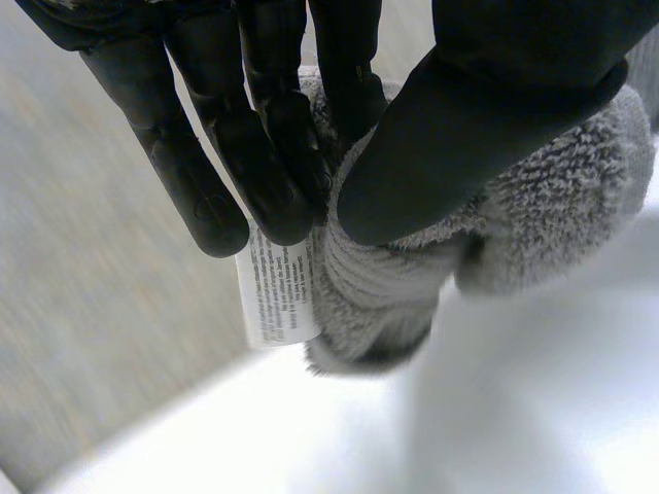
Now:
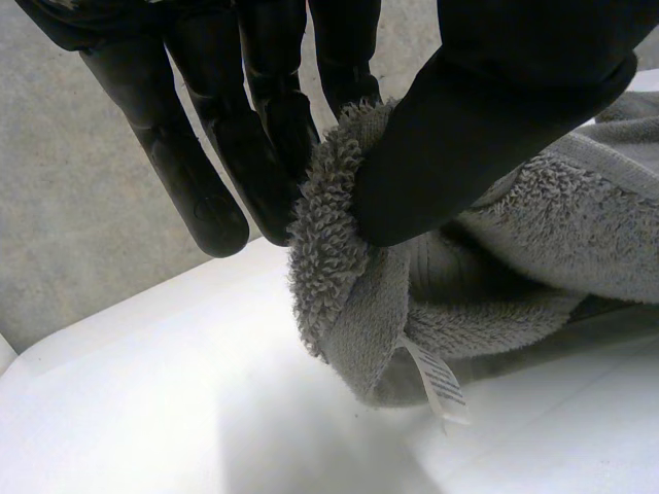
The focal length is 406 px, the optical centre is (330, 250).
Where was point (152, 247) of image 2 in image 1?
[173, 360]
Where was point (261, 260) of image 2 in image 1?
[293, 372]
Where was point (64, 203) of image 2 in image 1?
[75, 323]
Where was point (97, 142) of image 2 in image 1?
[108, 254]
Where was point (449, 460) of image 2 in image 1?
out of view
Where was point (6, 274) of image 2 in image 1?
[15, 409]
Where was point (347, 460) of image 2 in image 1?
out of view
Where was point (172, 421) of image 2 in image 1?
out of view
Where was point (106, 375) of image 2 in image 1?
out of view
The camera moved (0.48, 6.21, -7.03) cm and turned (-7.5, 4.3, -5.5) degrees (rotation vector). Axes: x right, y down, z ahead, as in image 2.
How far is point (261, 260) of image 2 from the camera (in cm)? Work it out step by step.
In image 1: (293, 372)
Lens distortion: small
With the camera's turn undone = (293, 372) rotated by (7.5, -4.3, 5.5) degrees = (255, 312)
Parallax in y = 312 - 260 = 52 px
Pixels from centre = 312 - 250 = 62 px
Depth = (focal length * move down - pixels from centre * move ahead) / parallax = (406 * 6.21 - 62 * (-7.03)) / 52 = (2521.26 - (-435.86)) / 52 = 2957.12 / 52 = 56.9 cm
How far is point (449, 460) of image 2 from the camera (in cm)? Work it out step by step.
In image 1: out of view, so can't triangulate
Depth by eye: about 19.1 cm
